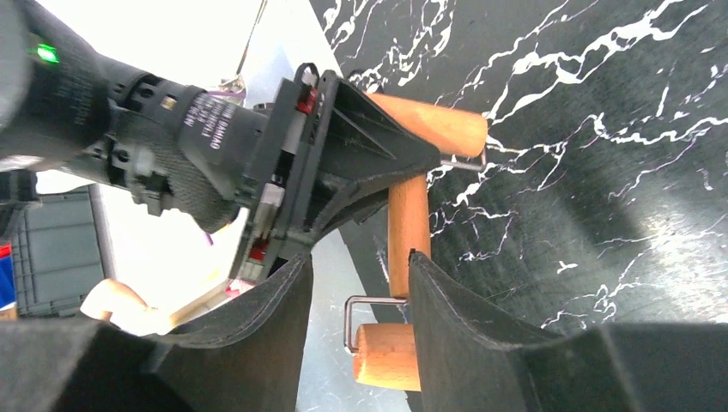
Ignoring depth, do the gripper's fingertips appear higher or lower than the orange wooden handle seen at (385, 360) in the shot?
higher
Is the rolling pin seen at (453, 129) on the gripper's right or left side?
right
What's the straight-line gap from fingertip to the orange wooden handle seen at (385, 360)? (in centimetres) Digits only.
5.5
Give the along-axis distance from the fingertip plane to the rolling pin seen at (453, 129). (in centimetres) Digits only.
11.2
